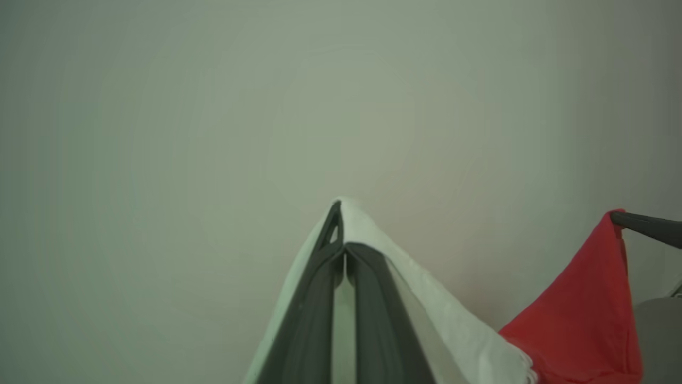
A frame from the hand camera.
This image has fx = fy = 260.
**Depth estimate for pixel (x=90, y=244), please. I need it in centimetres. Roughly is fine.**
roughly 23 centimetres

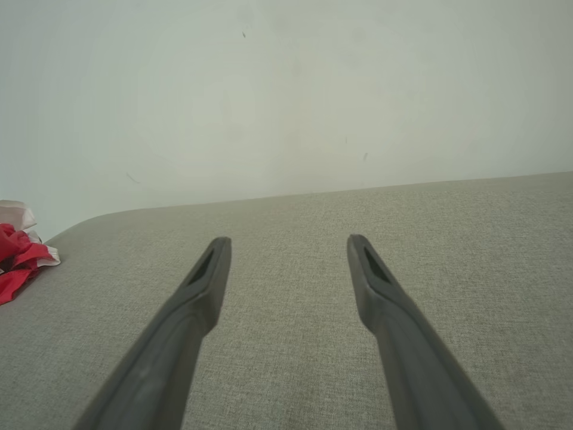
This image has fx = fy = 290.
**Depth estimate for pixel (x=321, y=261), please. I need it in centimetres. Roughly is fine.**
roughly 27 centimetres

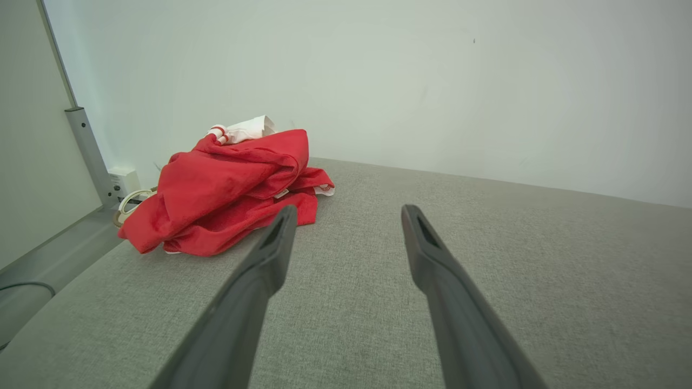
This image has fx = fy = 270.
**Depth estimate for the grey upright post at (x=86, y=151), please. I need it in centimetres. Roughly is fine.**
roughly 71 centimetres

